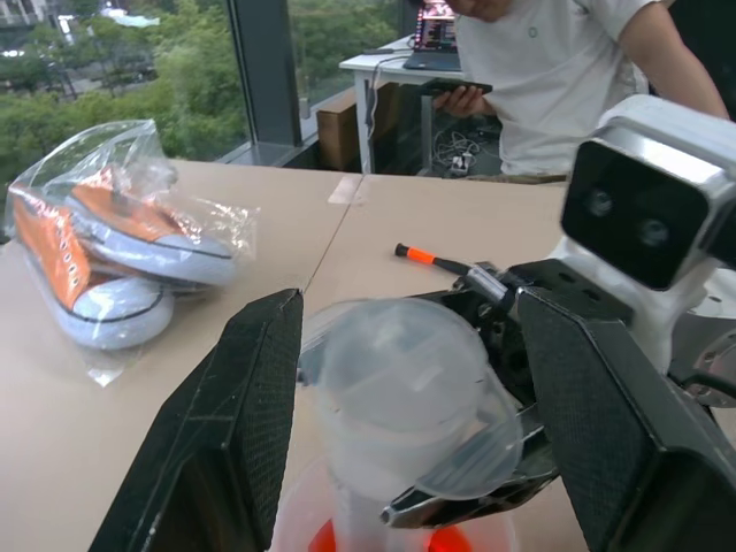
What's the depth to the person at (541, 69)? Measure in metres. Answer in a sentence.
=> Relative to the camera, the person at (541, 69) sits at a depth of 0.913 metres.
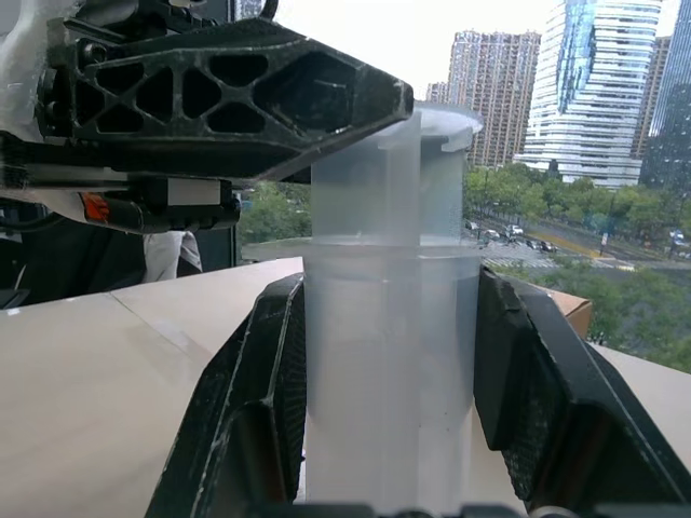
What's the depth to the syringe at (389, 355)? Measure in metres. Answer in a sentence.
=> Relative to the camera, the syringe at (389, 355) sits at a depth of 0.077 metres.
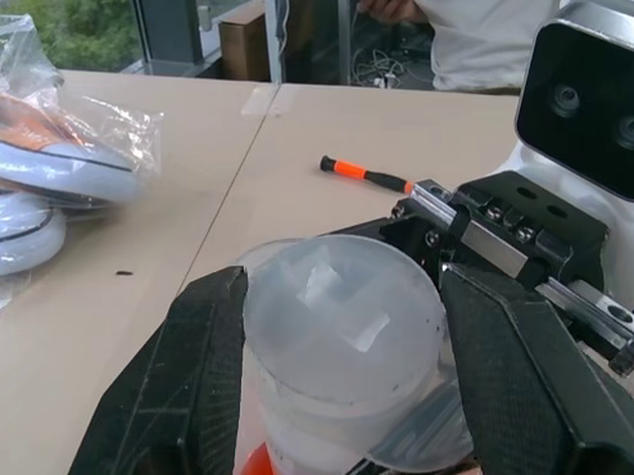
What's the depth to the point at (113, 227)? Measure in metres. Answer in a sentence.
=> Relative to the camera, the point at (113, 227) sits at a depth of 0.408 metres.
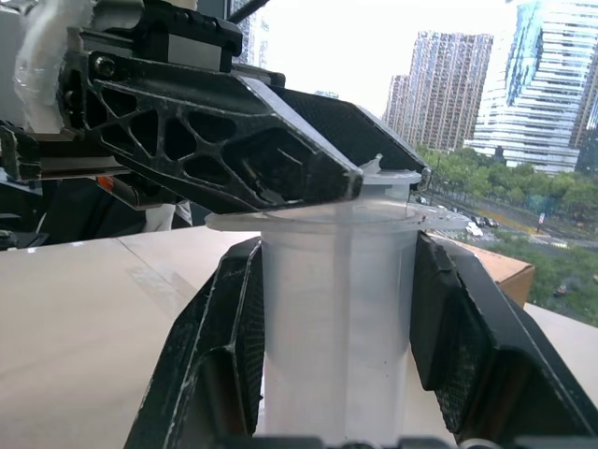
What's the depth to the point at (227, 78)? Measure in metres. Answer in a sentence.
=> Relative to the camera, the point at (227, 78) sits at a depth of 0.069 metres.
